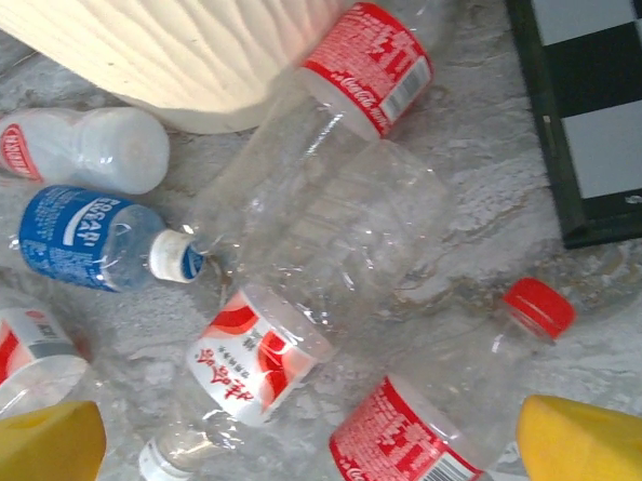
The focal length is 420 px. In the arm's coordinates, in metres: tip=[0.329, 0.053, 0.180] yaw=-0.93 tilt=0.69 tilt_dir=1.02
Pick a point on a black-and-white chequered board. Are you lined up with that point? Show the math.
Black-and-white chequered board: pixel (585, 49)
Going straight down, the gripper lands at: (384, 376)
Offset right in the picture ≈ 0.108 m
Offset up in the picture ≈ 0.154 m
Picture right, in the arm's axes = (cos(yaw), sin(yaw)) = (cos(-0.93), sin(-0.93)) = (0.598, -0.802)
Picture up, in the arm's axes = (-sin(yaw), cos(yaw)) = (0.802, 0.598)
Move = offset right × picture right + offset up × picture up = 0.108 × (0.598, -0.802) + 0.154 × (0.802, 0.598) = (0.188, 0.005) m
Target = tip + move = (0.329, 0.053) + (0.188, 0.005) = (0.517, 0.058) m
Length of the move = √(0.188² + 0.005²) = 0.188 m
Lined up (within 0.02 m)? 0.188 ≥ 0.02, so no
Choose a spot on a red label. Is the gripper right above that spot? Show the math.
Red label: pixel (369, 56)
Going straight down, the gripper lands at: (384, 376)
Offset right in the picture ≈ 0.005 m (measured in the arm's xy plane; from this camera angle, the point appears left of the landing spot)
Offset up in the picture ≈ 0.159 m
Picture right, in the arm's axes = (cos(yaw), sin(yaw)) = (cos(-0.93), sin(-0.93)) = (0.598, -0.802)
Picture up, in the arm's axes = (-sin(yaw), cos(yaw)) = (0.802, 0.598)
Move = offset right × picture right + offset up × picture up = 0.005 × (0.598, -0.802) + 0.159 × (0.802, 0.598) = (0.131, 0.091) m
Target = tip + move = (0.329, 0.053) + (0.131, 0.091) = (0.460, 0.144) m
Length of the move = √(0.131² + 0.091²) = 0.160 m
Lined up (within 0.02 m)? 0.160 ≥ 0.02, so no
